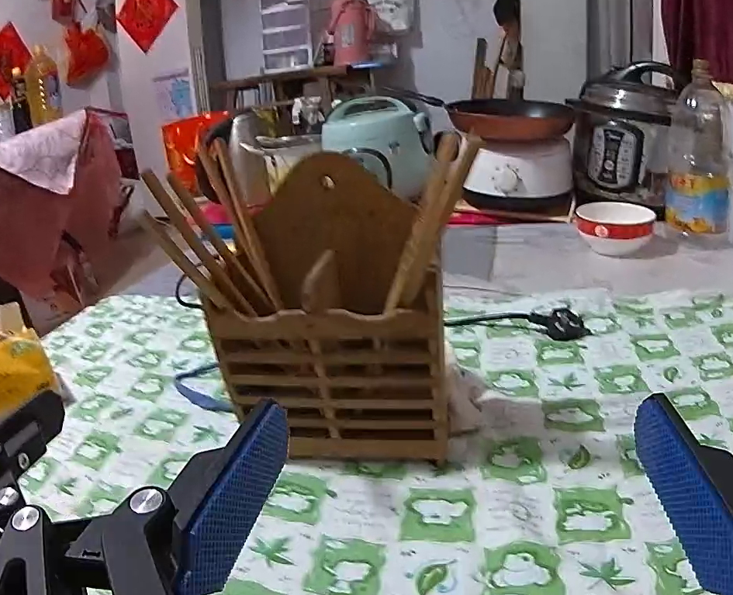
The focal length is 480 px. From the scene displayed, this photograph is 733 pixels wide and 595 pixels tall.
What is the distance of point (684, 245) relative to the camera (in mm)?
612

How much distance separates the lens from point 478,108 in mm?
892

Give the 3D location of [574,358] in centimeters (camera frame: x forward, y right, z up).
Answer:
(39.0, 18.1, -5.6)

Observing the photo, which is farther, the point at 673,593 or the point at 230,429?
the point at 230,429

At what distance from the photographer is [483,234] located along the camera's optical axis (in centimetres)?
77.0

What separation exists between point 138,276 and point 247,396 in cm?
196.4

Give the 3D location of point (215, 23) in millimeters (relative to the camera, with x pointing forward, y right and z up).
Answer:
(2248, -911, 1472)

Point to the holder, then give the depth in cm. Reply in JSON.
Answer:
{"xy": [330, 374], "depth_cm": 28.9}

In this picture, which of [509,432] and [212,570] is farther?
[509,432]

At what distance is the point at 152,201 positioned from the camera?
8.631 feet

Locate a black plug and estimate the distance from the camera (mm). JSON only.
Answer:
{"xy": [559, 323], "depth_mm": 426}

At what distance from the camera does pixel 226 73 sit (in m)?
2.438

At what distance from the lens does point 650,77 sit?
75.1 centimetres

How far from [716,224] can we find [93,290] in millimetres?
2241

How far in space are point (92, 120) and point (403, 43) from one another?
1.533 metres

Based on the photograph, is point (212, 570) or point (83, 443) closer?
point (212, 570)

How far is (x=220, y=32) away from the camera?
230.6 cm

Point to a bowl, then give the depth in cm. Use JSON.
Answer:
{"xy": [613, 226], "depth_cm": 58.2}

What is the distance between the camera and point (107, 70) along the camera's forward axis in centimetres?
248.6

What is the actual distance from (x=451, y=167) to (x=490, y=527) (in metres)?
0.200
